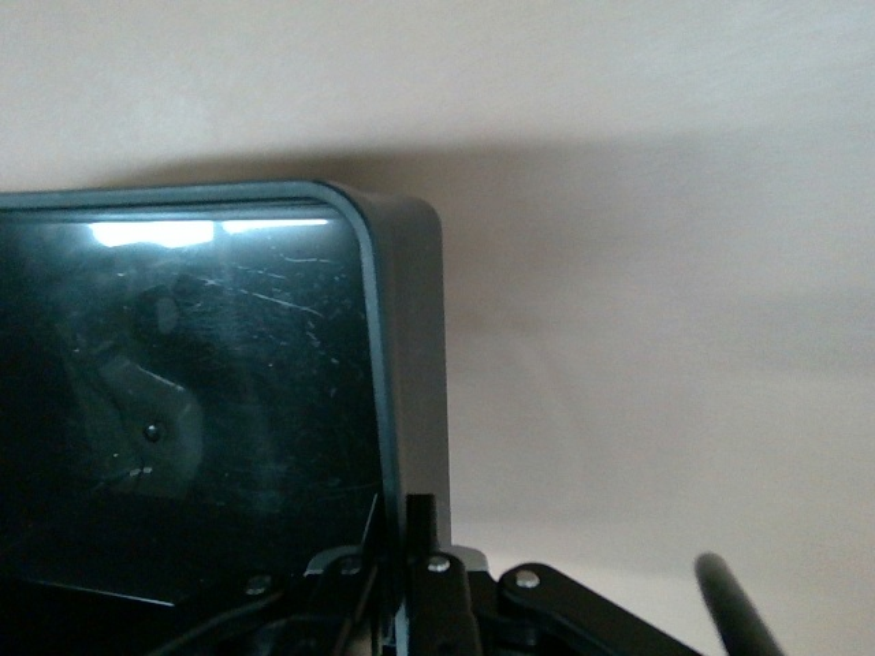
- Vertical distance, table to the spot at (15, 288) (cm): 7.7
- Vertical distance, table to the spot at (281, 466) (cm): 7.6
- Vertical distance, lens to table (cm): 27.5
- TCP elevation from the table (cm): 15.3
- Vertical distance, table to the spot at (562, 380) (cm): 0.0
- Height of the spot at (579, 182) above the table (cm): 0.0
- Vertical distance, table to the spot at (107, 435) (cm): 7.6
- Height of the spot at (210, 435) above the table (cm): 7.2
